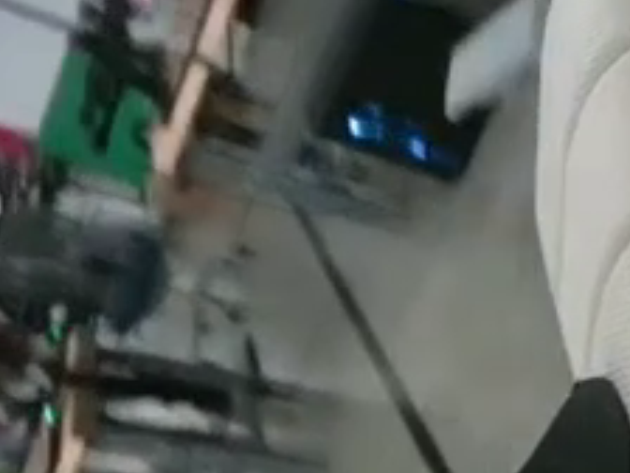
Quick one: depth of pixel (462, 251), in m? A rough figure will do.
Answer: ~2.68 metres.
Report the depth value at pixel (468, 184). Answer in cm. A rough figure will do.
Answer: ~279 centimetres.
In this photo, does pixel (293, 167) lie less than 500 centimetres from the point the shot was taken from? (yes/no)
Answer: Yes.
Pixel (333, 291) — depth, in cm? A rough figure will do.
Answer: ~356 centimetres.
